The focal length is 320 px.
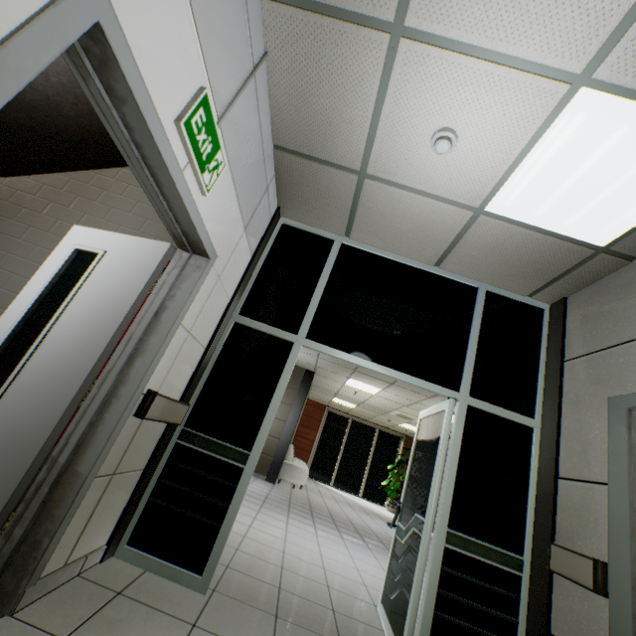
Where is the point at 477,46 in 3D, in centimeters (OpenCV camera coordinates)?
(84, -143, 167)

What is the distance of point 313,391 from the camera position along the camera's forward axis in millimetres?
13141

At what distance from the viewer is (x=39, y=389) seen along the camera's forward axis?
6.17 feet

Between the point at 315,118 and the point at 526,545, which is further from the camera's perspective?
the point at 526,545

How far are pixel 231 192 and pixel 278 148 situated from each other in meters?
0.78

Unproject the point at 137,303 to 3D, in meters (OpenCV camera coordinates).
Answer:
(-1.17, -0.09, 2.07)

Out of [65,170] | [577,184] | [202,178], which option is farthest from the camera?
[65,170]

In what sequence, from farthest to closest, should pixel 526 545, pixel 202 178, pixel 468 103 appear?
1. pixel 526 545
2. pixel 468 103
3. pixel 202 178

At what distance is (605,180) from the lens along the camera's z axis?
6.73 feet

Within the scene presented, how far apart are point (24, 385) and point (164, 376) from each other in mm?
760

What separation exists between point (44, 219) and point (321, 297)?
2.93 meters

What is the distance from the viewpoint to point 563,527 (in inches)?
91.5

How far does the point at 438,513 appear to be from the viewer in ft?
8.45

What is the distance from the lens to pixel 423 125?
2.13m

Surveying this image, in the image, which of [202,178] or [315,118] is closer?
[202,178]

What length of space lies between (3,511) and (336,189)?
3.06 meters

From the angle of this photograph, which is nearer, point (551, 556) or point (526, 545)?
point (551, 556)

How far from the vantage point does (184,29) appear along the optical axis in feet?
4.42

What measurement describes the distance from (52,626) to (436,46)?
356cm

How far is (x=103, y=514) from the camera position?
2.05 m

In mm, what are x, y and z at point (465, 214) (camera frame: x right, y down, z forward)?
(1234, -868, 2658)

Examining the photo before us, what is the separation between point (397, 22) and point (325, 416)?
15.2 m

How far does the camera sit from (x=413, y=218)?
2889 millimetres
